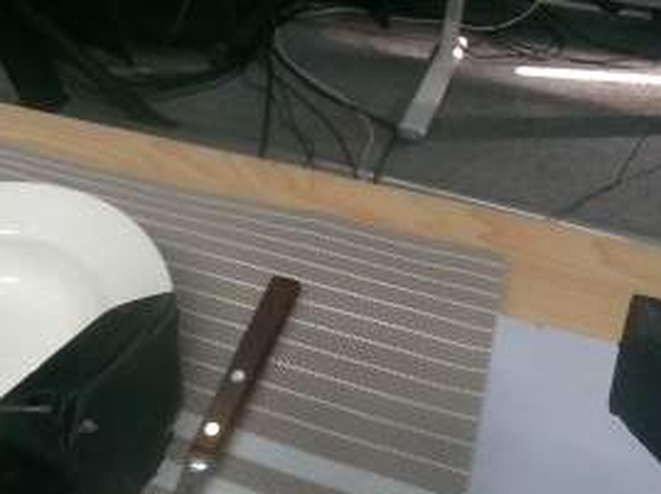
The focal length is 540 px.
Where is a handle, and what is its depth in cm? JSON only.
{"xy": [237, 387], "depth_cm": 24.2}
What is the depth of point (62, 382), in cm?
6.4
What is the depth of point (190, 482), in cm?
22.2
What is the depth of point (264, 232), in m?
0.318
